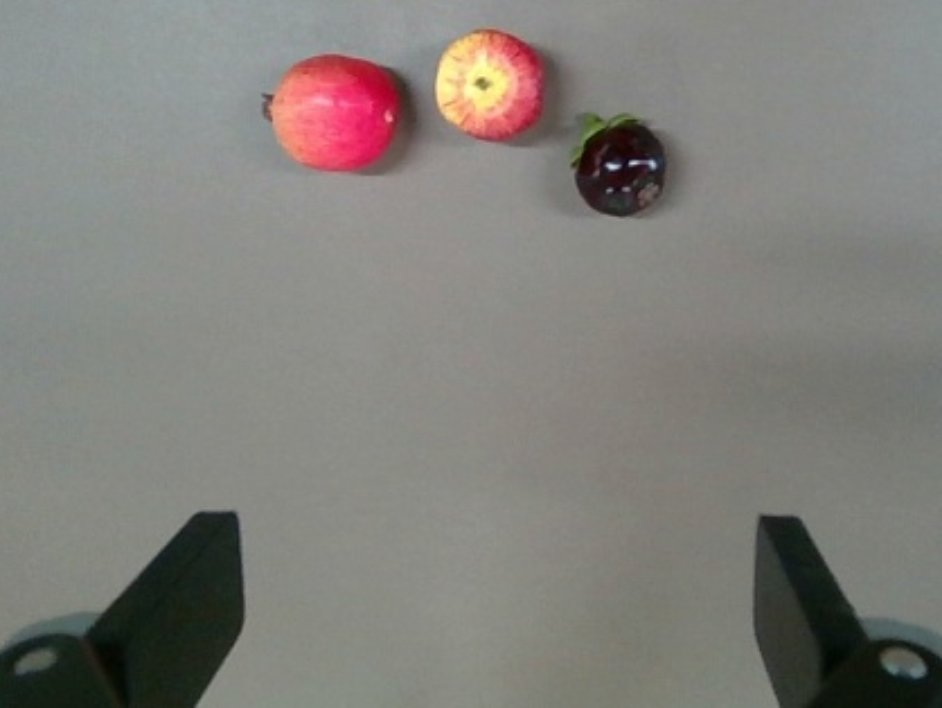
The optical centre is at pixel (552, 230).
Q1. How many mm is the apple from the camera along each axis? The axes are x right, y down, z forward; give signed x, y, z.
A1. (-38, -89, 534)

